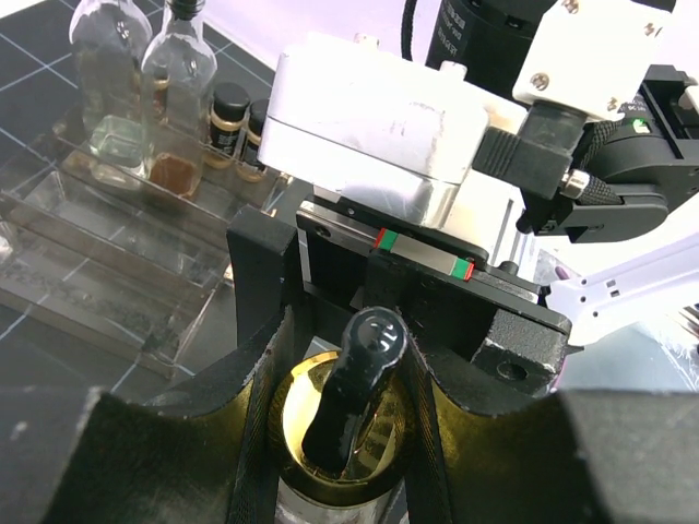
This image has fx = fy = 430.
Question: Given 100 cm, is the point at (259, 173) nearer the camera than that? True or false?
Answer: True

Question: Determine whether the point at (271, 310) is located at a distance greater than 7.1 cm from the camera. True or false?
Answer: True

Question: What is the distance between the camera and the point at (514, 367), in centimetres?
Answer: I'd say 11.8 cm.

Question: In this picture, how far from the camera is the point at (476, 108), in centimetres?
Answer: The camera is 7.6 cm from the point at (476, 108).

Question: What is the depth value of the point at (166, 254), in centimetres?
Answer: Approximately 47.7 cm.

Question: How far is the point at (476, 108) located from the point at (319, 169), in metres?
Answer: It comes to 0.031 m.

